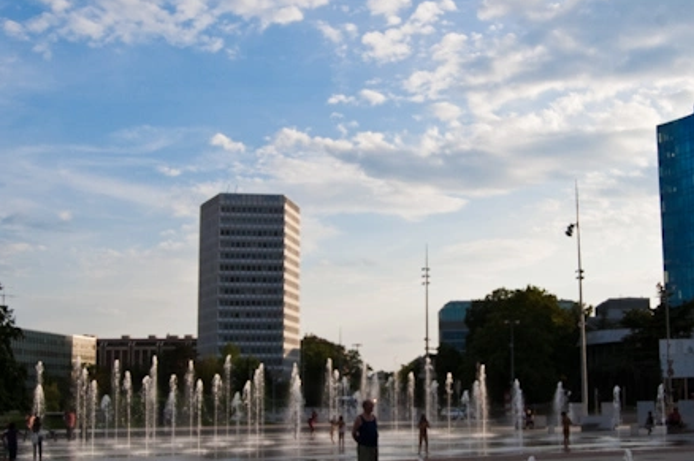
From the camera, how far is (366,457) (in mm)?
17293

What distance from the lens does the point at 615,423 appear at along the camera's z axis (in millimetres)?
49584

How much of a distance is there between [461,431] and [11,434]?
1241 inches

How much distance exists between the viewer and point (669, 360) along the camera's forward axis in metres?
73.5

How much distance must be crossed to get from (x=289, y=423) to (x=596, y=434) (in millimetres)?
37977

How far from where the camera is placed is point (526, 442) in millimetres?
38244

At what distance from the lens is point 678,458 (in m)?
26.4

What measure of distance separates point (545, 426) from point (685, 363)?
20.4 meters

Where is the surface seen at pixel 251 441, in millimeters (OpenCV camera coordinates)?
(-4271, 9461, 44257)

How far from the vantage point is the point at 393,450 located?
34160 mm

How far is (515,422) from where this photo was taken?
6307 cm

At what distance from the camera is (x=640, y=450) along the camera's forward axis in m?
30.5

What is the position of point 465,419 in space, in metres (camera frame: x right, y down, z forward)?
(9.42, 15.04, 77.65)

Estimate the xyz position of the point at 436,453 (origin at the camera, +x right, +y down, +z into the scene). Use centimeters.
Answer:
(290, 722, 3149)

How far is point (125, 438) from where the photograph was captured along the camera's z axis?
50899mm
